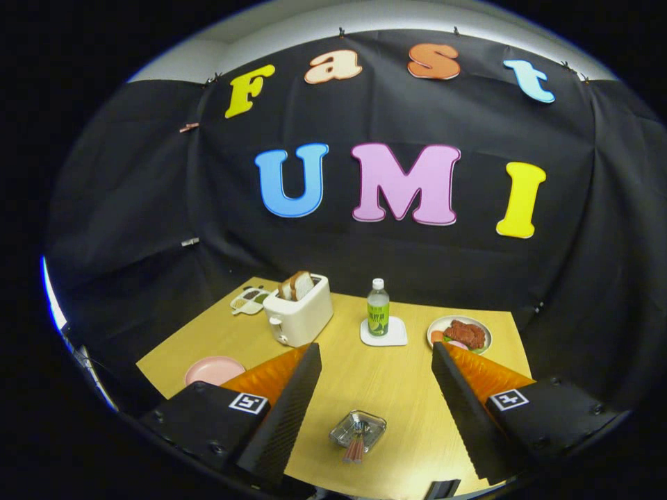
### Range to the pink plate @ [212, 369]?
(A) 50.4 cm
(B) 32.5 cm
A

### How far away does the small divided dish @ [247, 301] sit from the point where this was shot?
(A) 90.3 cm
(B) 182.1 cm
A

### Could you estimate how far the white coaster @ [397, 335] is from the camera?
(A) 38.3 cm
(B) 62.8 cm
B

